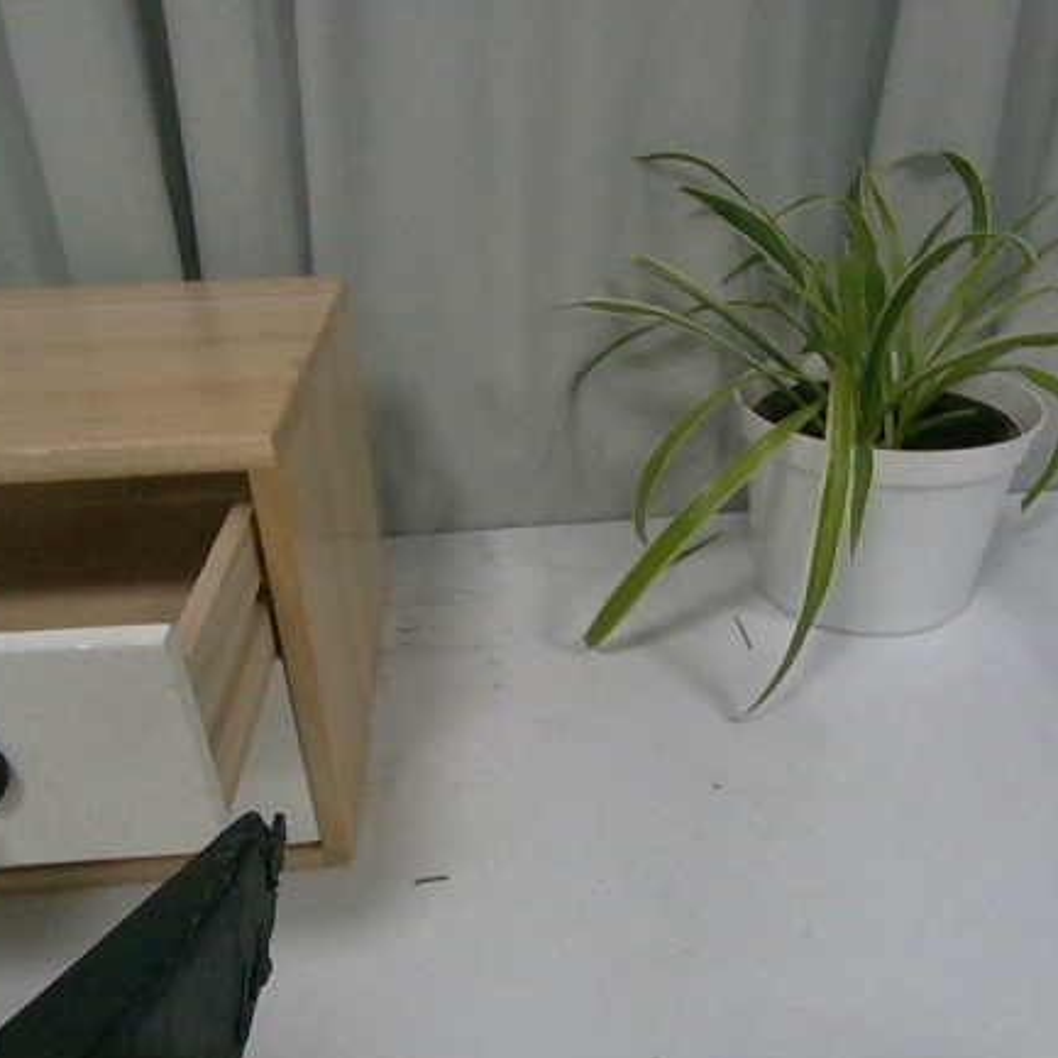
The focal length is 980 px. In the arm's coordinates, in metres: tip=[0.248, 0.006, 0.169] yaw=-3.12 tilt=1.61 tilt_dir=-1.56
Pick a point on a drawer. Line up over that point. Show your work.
Drawer: at (40, 722)
Going straight down, the gripper lands: below the image
Gap right in the image ~ -0.151 m
Gap up in the image ~ 0.143 m
Image right, in the arm's axes = (cos(yaw), sin(yaw)) = (cos(-3.12), sin(-3.12)) = (-1.000, -0.022)
Image up, in the arm's axes = (-sin(yaw), cos(yaw)) = (0.022, -1.000)
Move = gap right * image right + gap up * image up = -0.151 * (-1.000, -0.022) + 0.143 * (0.022, -1.000) = (0.154, -0.140) m
Goal = tip + move = (0.248, 0.006) + (0.154, -0.140) = (0.402, -0.134) m
Length of the move = sqrt(0.154**2 + (-0.140)**2) = 0.208 m
Lined up before the move (within 0.02 m)? 0.208 >= 0.02, so no
